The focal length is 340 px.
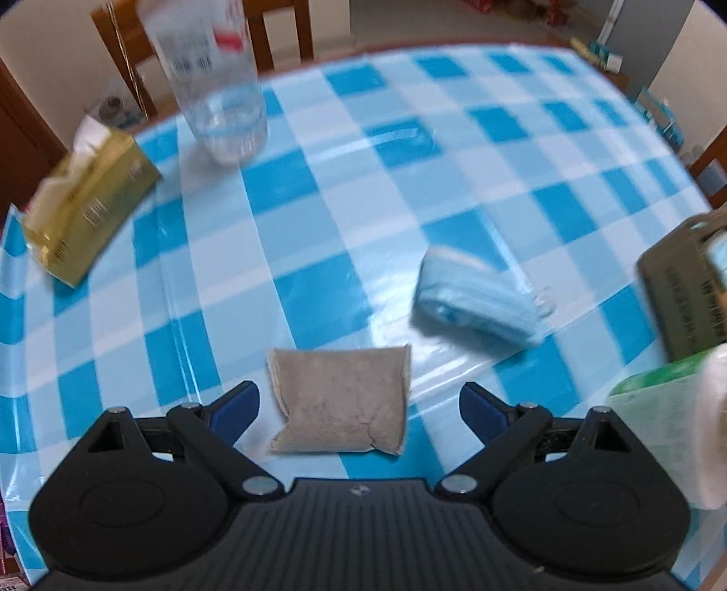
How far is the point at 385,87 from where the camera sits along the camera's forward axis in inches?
11.57

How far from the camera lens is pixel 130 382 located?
0.646 ft

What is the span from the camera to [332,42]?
1.49m

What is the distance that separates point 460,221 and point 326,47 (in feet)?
6.25

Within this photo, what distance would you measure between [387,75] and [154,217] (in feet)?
0.89

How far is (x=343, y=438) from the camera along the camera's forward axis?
17.2cm

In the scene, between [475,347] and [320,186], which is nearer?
[475,347]

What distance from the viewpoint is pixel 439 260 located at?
20.1cm

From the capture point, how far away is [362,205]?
242mm

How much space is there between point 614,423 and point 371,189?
223 millimetres

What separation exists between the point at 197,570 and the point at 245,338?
7.20 inches

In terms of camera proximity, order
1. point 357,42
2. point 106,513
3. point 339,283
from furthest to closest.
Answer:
point 357,42 → point 339,283 → point 106,513

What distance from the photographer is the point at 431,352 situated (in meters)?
0.21

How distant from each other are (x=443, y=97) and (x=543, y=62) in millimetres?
224

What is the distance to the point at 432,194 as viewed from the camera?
24.6cm

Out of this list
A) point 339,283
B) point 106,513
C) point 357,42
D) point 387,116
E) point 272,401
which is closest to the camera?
point 106,513

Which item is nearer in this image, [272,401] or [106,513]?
[106,513]

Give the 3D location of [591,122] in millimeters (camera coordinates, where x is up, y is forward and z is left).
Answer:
(219, 293, -278)

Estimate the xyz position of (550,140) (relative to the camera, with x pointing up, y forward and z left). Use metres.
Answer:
(0.166, 0.275, -0.192)

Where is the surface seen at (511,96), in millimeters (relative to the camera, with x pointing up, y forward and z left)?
(230, 297, -168)

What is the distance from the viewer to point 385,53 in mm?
321

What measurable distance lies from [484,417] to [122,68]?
70.1 cm

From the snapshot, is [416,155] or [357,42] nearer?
[416,155]
